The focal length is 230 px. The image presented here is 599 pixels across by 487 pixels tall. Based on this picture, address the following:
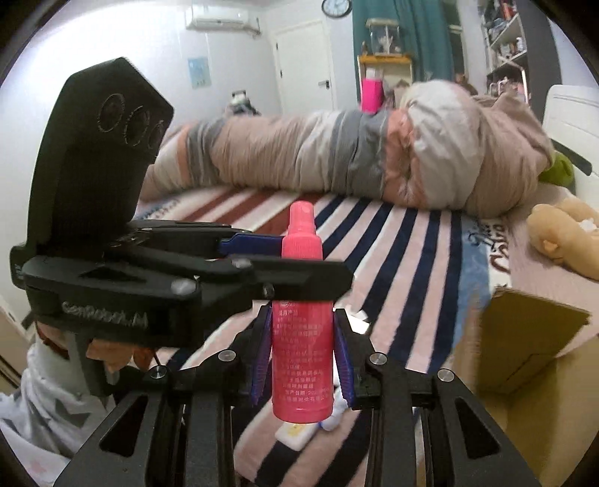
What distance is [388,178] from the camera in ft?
1.779

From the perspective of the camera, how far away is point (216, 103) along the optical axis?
2188 millimetres

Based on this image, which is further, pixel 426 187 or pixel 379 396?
pixel 426 187

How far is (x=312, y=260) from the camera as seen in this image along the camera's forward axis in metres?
0.096

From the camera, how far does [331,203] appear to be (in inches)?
25.05

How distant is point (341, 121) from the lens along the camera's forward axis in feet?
1.857

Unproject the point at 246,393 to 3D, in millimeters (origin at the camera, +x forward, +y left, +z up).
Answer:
(66, 18, -46)

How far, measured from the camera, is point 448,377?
62 mm

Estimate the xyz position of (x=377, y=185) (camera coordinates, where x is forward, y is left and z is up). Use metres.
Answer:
(0.568, -0.208, 0.187)

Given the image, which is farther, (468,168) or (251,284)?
(468,168)

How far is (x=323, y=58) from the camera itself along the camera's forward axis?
2.253 meters

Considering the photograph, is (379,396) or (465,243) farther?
(465,243)

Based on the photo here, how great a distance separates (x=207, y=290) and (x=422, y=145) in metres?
0.554

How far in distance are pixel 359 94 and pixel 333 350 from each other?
3164mm

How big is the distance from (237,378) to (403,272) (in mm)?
394

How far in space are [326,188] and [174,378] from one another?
2.127 ft

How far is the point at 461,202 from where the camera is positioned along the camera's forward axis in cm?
48.5
